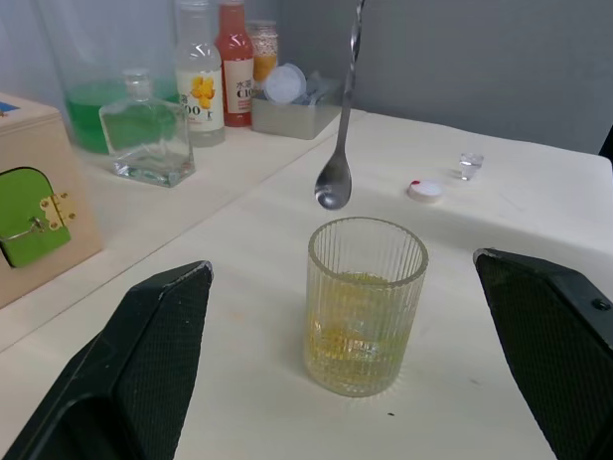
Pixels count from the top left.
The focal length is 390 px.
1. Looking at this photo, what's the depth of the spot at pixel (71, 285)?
322 millimetres.
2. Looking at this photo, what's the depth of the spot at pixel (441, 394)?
246 millimetres.
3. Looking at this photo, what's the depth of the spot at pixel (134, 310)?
69 millimetres.
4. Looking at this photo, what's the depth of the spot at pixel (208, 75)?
530 millimetres.
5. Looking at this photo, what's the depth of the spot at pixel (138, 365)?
62 millimetres.
